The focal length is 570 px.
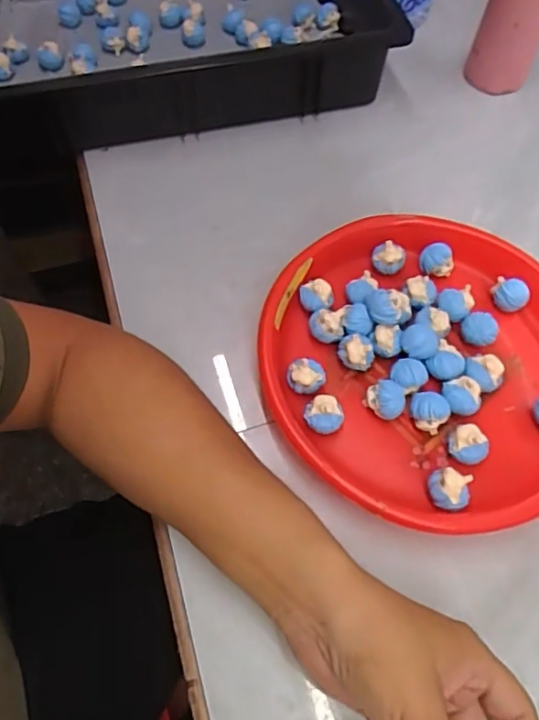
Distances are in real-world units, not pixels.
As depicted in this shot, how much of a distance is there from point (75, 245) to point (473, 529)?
975 mm

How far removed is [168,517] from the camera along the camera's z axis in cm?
37.1

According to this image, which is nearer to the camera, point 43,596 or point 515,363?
point 515,363

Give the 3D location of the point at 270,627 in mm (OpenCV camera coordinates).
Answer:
(0, 172, 388)

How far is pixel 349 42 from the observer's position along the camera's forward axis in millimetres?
507

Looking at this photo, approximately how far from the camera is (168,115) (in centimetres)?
53.5

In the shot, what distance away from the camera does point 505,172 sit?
0.561 meters

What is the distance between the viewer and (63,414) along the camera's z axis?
37.3 centimetres

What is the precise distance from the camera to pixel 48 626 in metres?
0.646

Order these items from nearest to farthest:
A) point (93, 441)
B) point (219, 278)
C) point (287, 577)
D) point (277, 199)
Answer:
point (287, 577), point (93, 441), point (219, 278), point (277, 199)

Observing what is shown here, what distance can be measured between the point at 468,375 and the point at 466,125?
0.310m

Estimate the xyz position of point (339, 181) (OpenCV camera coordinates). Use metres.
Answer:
(0.070, -0.179, 0.555)

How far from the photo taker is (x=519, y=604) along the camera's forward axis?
0.391m

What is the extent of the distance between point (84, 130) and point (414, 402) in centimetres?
39.6

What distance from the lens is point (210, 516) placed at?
35.0cm

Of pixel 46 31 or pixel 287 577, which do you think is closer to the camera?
pixel 287 577

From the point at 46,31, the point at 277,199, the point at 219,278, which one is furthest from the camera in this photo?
the point at 46,31

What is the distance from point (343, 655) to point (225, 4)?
0.684 m

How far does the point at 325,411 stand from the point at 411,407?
66mm

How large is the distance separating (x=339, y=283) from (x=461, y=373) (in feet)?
0.414

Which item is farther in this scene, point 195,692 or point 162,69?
point 162,69

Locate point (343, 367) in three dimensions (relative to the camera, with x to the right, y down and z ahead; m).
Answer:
(0.059, 0.005, 0.457)

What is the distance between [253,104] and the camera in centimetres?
55.0
